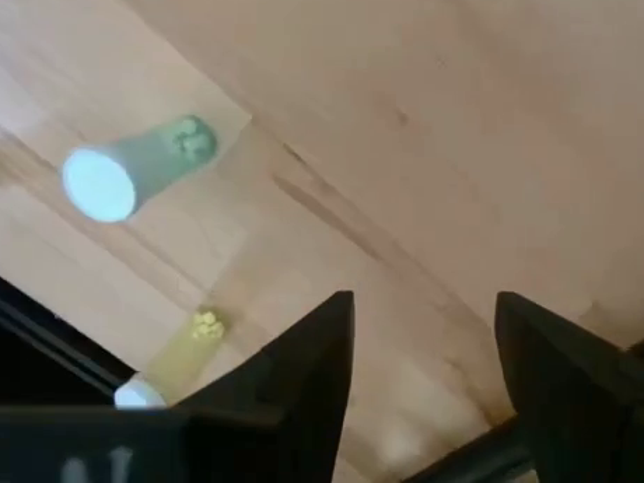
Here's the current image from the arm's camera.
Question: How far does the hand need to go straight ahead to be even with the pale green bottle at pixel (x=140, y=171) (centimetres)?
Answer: approximately 5.9 cm

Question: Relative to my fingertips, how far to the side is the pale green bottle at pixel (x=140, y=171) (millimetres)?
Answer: 97 mm to the left

